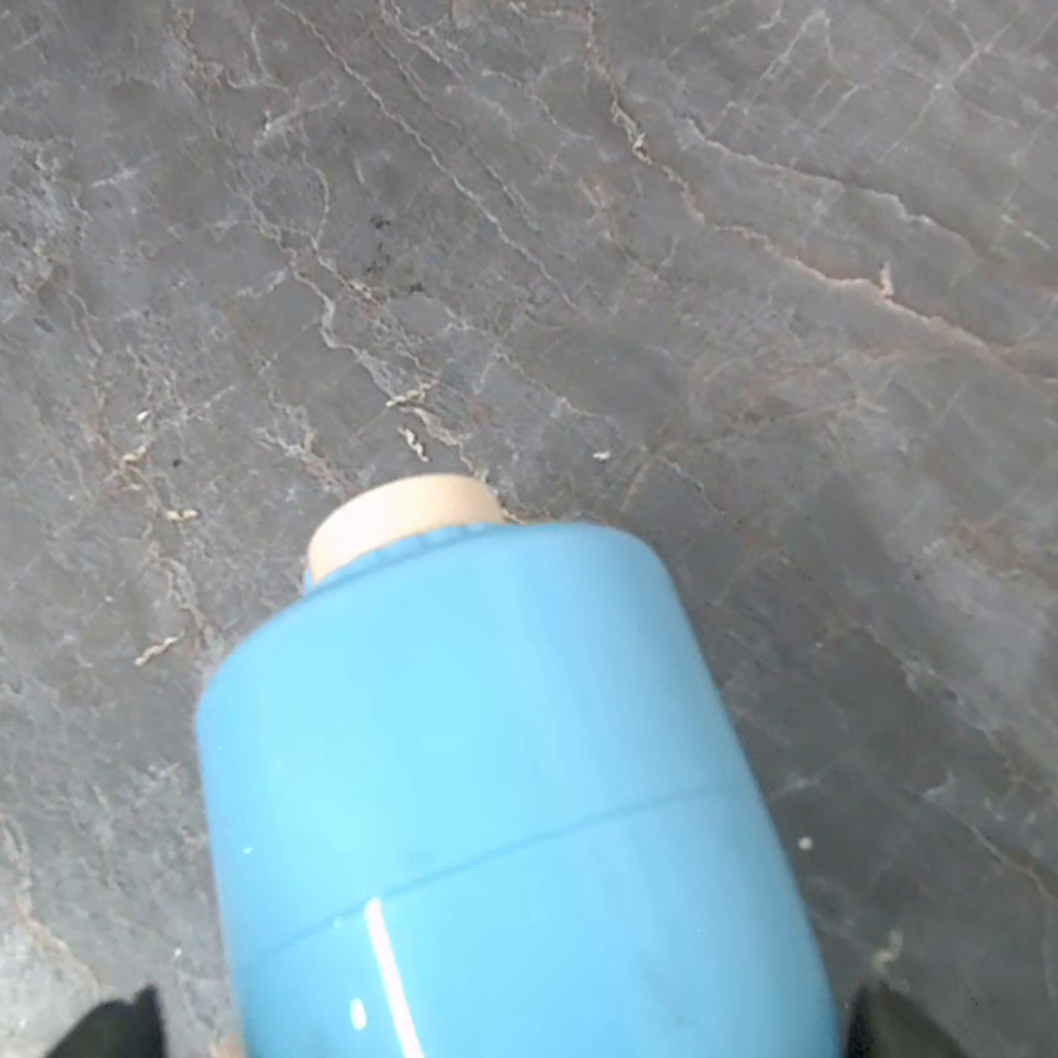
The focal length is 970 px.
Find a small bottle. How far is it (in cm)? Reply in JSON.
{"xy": [517, 931], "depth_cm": 8.0}
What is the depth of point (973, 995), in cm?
14.5
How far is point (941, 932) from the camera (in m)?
0.149
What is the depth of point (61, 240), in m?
0.236
